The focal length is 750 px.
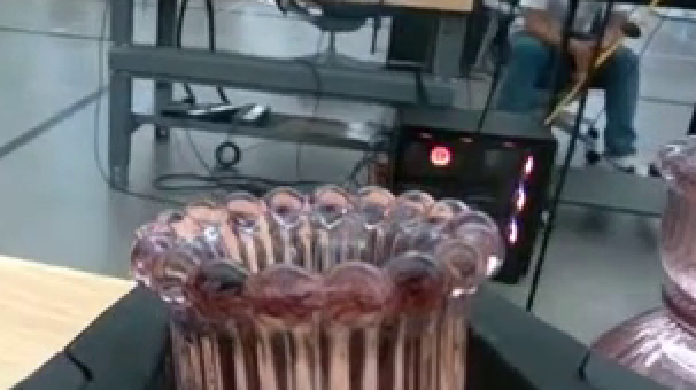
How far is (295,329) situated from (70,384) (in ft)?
0.07

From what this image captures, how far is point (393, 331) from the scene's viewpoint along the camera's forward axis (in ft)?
0.24

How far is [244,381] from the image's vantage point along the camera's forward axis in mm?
71

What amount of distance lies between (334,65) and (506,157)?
62.8 cm

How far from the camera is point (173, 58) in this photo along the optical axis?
2465mm

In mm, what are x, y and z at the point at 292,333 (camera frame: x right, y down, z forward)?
(-5, 13, 69)

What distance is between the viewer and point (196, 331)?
0.07 metres

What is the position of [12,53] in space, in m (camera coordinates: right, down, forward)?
(-2.010, -0.846, 4.134)

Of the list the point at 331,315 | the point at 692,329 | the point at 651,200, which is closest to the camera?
the point at 331,315

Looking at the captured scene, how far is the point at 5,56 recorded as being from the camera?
4069 mm

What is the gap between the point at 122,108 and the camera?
2584mm

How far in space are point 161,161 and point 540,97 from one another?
157.2 centimetres

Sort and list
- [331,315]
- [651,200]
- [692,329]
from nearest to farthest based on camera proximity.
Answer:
1. [331,315]
2. [692,329]
3. [651,200]

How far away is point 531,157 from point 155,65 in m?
1.26

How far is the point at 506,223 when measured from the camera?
238.7 centimetres

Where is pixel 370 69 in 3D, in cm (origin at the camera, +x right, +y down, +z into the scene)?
(6.6, -42.3, 251.6)

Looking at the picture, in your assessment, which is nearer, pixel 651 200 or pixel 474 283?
pixel 474 283

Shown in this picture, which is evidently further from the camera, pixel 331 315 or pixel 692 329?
pixel 692 329

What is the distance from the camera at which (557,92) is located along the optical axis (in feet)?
10.14

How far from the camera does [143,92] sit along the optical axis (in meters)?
2.85

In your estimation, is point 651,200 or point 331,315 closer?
point 331,315

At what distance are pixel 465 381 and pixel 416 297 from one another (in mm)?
15
